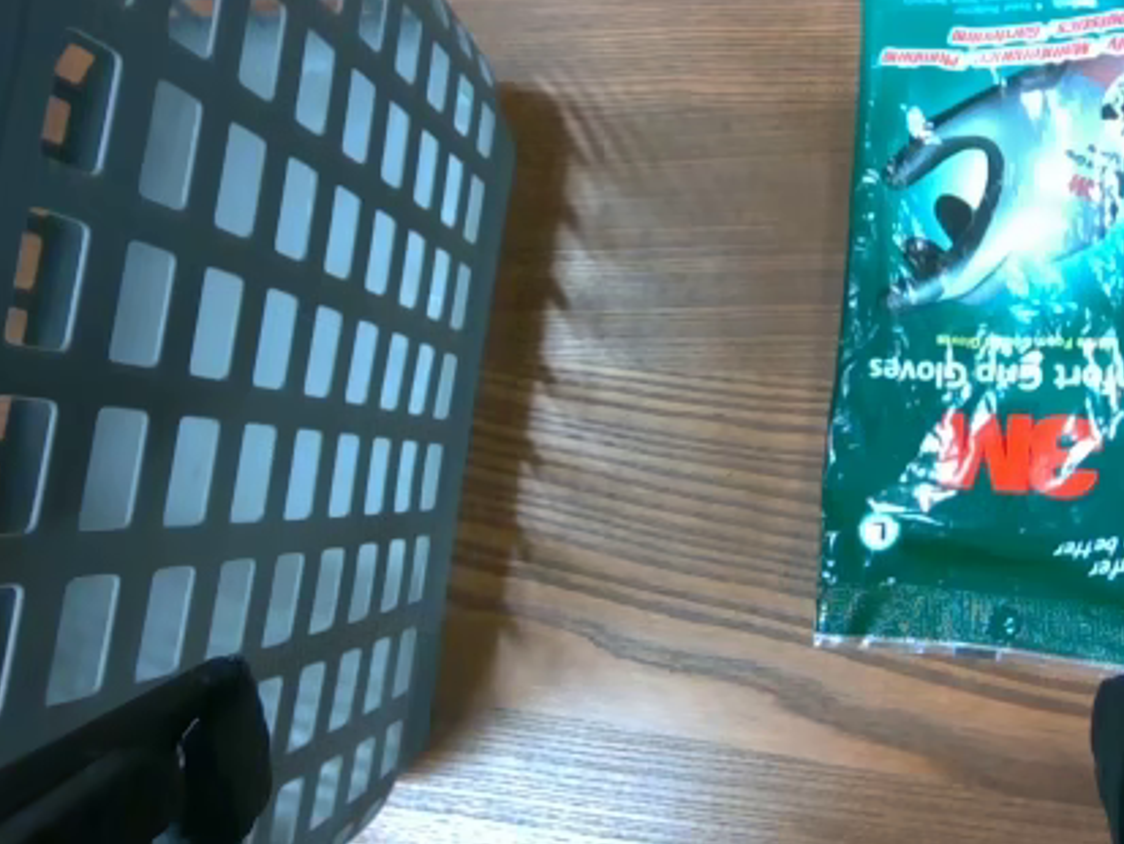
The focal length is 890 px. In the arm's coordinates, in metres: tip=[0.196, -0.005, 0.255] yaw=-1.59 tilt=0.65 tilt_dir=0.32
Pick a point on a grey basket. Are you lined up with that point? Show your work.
Grey basket: at (161, 251)
Where the gripper would land, going straight down: (854, 577)
Error right in the picture ≈ -0.137 m
Error up in the picture ≈ 0.078 m
Picture right, in the arm's axes = (cos(yaw), sin(yaw)) = (cos(-1.59), sin(-1.59)) = (-0.019, -1.000)
Picture up, in the arm's axes = (-sin(yaw), cos(yaw)) = (1.000, -0.019)
Move = error right × picture right + error up × picture up = -0.137 × (-0.019, -1.000) + 0.078 × (1.000, -0.019) = (0.081, 0.136) m
Goal = tip + move = (0.196, -0.005) + (0.081, 0.136) = (0.277, 0.131) m
Length of the move = √(0.081² + 0.136²) = 0.158 m
Lined up (within 0.02 m)? 0.158 ≥ 0.02, so no
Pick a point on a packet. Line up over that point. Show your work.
Packet: at (1021, 442)
Where the gripper would land, going straight down: (854, 577)
Error right in the picture ≈ 0.063 m
Error up in the picture ≈ 0.050 m
Picture right, in the arm's axes = (cos(yaw), sin(yaw)) = (cos(-1.59), sin(-1.59)) = (-0.019, -1.000)
Picture up, in the arm's axes = (-sin(yaw), cos(yaw)) = (1.000, -0.019)
Move = error right × picture right + error up × picture up = 0.063 × (-0.019, -1.000) + 0.050 × (1.000, -0.019) = (0.049, -0.064) m
Goal = tip + move = (0.196, -0.005) + (0.049, -0.064) = (0.245, -0.069) m
Length of the move = √(0.049² + (-0.064)²) = 0.081 m
Lined up before the move (within 0.02 m)? 0.081 ≥ 0.02, so no
